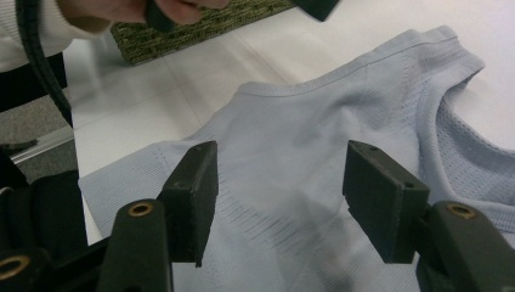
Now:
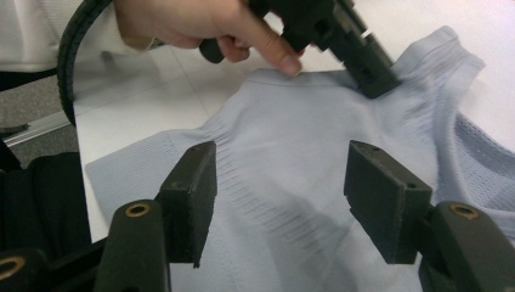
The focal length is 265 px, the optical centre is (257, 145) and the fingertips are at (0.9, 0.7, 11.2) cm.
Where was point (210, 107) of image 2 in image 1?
[202, 117]
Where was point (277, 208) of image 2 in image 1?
[259, 214]
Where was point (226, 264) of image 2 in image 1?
[211, 272]
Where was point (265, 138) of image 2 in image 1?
[252, 146]
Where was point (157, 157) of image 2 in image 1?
[149, 170]
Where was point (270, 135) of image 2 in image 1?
[257, 143]
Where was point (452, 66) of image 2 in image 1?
[443, 64]
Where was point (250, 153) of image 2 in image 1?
[238, 162]
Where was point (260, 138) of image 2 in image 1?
[248, 146]
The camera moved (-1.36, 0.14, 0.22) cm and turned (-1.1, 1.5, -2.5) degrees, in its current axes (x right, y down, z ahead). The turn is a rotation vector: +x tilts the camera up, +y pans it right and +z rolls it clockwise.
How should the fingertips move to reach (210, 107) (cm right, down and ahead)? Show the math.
Match in image 1: (202, 117)
Lens distortion: small
Corrected for the turn = (202, 117) rotated by (1.1, -1.5, 2.5) degrees = (196, 109)
Shift in x = 196 - 210 = -14 px
Pixels from centre = 196 - 257 = -61 px
Depth = (focal length * move right - pixels from centre * move ahead) / shift = (265 * (-1.36) - (-61) * 0.22) / (-14) = (-360.4 - (-13.42)) / (-14) = -346.98 / (-14) = 24.8 cm
Right of the camera = (x - centre x) * depth / focal length = (210 - 257) * 24.8 / 265 = -4.4 cm
Down from the camera = (y - centre y) * depth / focal length = (107 - 145) * 24.8 / 265 = -3.6 cm
Offset = (right, down, depth) - fingertips = (-4.4, -3.6, 24.8) - (0.9, 0.7, 11.2) = (-5.3, -4.3, 13.6) cm
Between the fingers? no
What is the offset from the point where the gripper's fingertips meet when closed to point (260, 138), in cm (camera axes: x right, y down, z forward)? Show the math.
Match in image 1: (248, 146)
Lens distortion: small
Corrected for the turn = (248, 146) rotated by (1.1, -1.5, 2.5) degrees = (241, 140)
Shift in x = 241 - 260 = -19 px
Pixels from centre = 241 - 257 = -16 px
Depth = (focal length * move right - pixels from centre * move ahead) / shift = (265 * (-1.36) - (-16) * 0.22) / (-19) = (-360.4 - (-3.52)) / (-19) = -356.88 / (-19) = 18.8 cm
Right of the camera = (x - centre x) * depth / focal length = (260 - 257) * 18.8 / 265 = 0.2 cm
Down from the camera = (y - centre y) * depth / focal length = (138 - 145) * 18.8 / 265 = -0.5 cm
Offset = (right, down, depth) - fingertips = (0.2, -0.5, 18.8) - (0.9, 0.7, 11.2) = (-0.7, -1.2, 7.6) cm
Between the fingers? no
